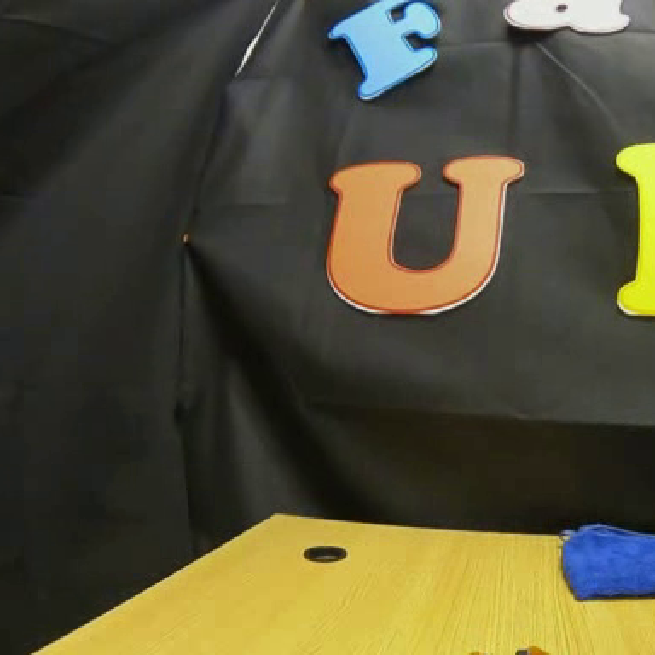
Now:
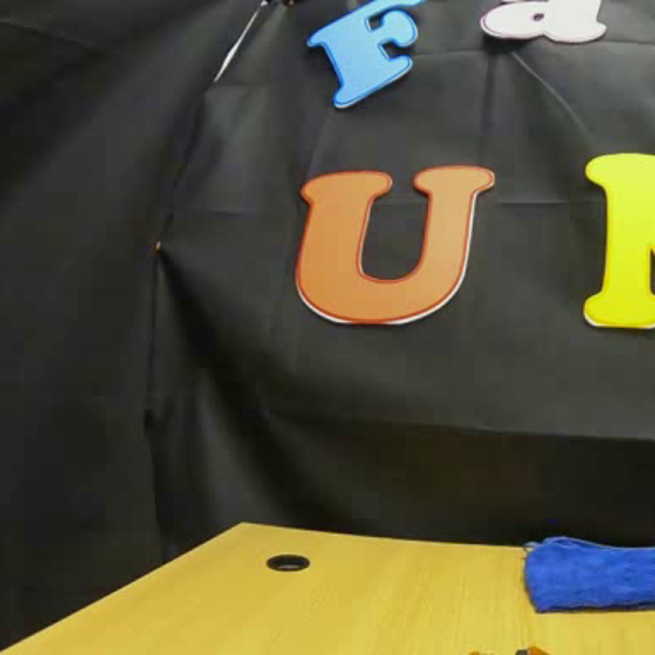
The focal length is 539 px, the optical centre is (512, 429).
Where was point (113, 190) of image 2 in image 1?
[138, 184]
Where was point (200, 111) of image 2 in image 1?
[223, 105]
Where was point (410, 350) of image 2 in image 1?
[444, 340]
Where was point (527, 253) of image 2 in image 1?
[560, 242]
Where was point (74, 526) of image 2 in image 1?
[104, 521]
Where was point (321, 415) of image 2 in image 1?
[355, 406]
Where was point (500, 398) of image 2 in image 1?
[536, 387]
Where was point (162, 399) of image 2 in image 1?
[193, 393]
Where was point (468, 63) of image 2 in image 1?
[493, 55]
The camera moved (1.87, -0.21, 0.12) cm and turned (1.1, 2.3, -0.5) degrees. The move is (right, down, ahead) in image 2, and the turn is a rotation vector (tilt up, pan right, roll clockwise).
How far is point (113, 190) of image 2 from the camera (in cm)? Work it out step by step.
Match in image 1: (138, 184)
Lens distortion: too large to triangulate
Depth ≈ 55.0 cm
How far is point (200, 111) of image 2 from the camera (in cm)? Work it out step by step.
Match in image 1: (223, 105)
Lens distortion: too large to triangulate
Depth ≈ 68.4 cm
